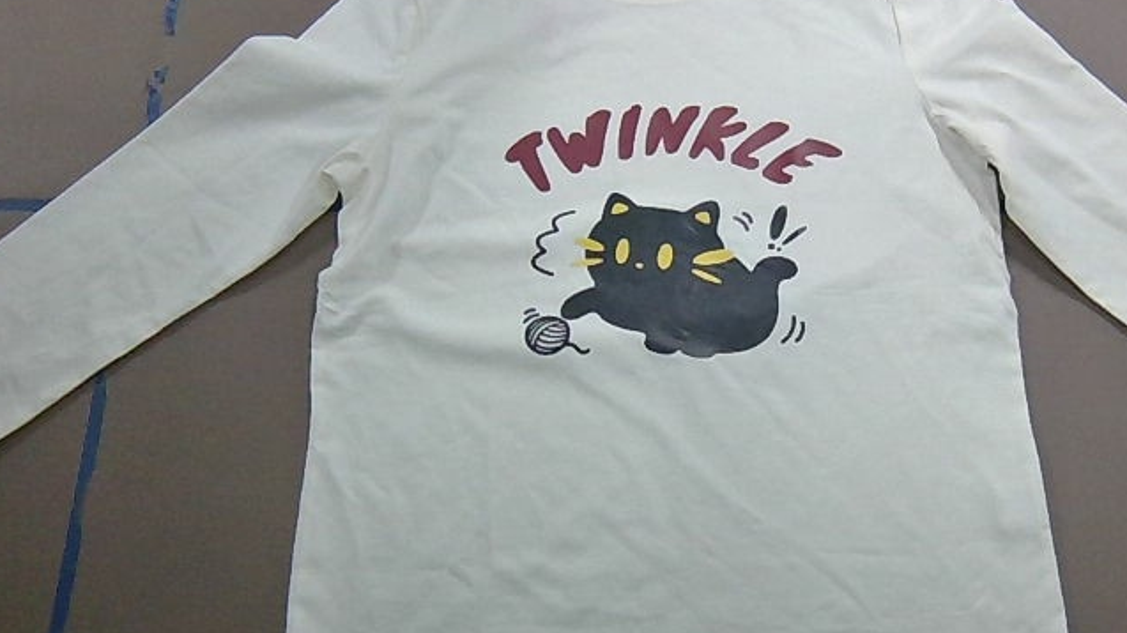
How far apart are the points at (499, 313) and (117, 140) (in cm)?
32.0
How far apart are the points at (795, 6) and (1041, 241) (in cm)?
26.5
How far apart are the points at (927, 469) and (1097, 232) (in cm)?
22.3
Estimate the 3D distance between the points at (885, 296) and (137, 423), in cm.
51.7
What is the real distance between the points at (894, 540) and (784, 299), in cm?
18.2
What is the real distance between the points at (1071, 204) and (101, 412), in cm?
69.1
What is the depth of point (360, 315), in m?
0.86
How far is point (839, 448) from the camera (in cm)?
83.5
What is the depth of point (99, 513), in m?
0.82
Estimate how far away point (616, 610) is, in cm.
79.4
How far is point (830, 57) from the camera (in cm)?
94.1
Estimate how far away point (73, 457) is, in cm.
82.7
